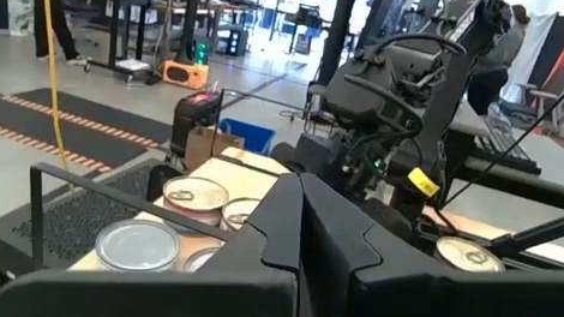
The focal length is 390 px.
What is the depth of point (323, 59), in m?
1.098
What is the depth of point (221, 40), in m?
5.340
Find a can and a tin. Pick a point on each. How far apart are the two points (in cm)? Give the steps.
Can: at (136, 244), depth ≈ 40.5 cm
Tin: at (195, 196), depth ≈ 50.2 cm
Offset in the image plane ≈ 5.6 cm
Depth offset = 50.2 - 40.5 = 9.7 cm
Straight-line distance = √(offset in the image plane² + depth offset²) = √(5.6² + 9.7²) = 11.2 cm
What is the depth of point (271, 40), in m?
5.255
